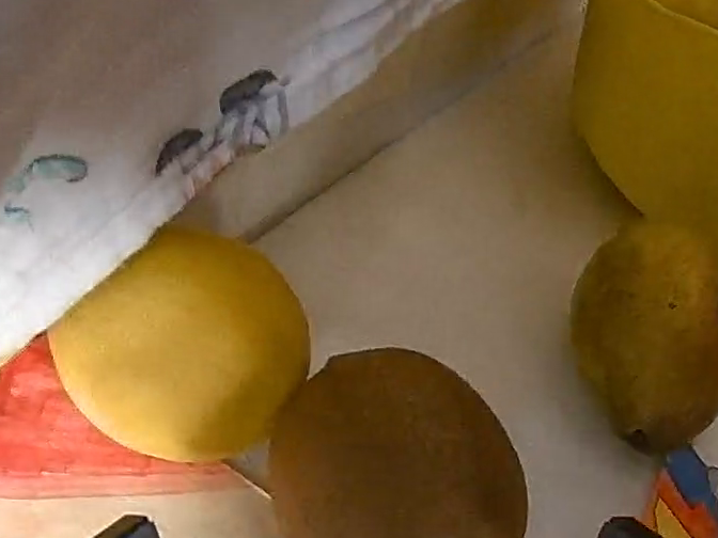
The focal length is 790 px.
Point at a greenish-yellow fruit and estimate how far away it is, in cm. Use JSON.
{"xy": [184, 352], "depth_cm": 16.3}
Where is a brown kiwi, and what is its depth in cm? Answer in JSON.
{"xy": [397, 478], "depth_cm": 15.3}
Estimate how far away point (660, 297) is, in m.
0.206
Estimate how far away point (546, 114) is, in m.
0.337
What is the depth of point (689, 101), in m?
0.236
